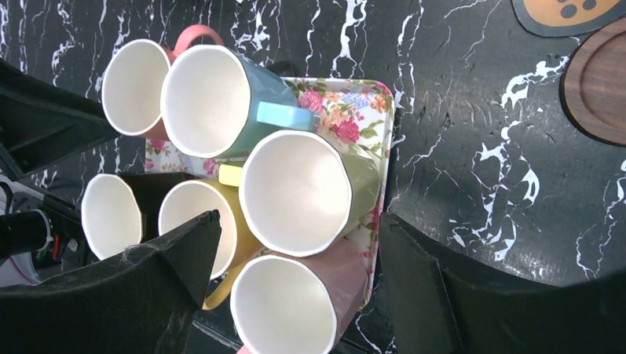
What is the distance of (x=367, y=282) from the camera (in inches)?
11.95

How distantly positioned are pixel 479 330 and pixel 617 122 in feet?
0.860

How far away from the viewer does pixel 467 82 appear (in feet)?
0.913

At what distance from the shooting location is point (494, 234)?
0.277 meters

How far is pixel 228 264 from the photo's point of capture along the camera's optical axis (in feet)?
0.849

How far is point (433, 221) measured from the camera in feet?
0.974

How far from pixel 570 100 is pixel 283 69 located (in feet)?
0.813

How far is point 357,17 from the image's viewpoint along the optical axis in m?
0.313

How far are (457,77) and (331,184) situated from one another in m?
0.142

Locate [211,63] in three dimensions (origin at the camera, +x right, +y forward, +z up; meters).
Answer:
(-0.075, 0.253, 0.085)

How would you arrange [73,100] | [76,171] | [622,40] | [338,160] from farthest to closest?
[76,171] > [73,100] > [622,40] > [338,160]

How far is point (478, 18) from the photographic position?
10.69 inches

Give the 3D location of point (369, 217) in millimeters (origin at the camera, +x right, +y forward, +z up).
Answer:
(52, 315, -37)

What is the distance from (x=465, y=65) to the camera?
0.913 feet

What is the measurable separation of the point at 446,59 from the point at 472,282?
0.259m

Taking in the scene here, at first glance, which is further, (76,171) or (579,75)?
(76,171)

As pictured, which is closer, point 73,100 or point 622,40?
point 622,40

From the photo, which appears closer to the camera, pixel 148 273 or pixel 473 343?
pixel 473 343

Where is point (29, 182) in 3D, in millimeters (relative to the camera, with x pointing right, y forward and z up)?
(-473, 563, -9)

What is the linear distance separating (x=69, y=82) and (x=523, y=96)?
579 millimetres

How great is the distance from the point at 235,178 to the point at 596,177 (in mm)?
266

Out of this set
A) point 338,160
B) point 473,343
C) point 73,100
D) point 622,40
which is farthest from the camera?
point 73,100

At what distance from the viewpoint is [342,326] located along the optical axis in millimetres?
224
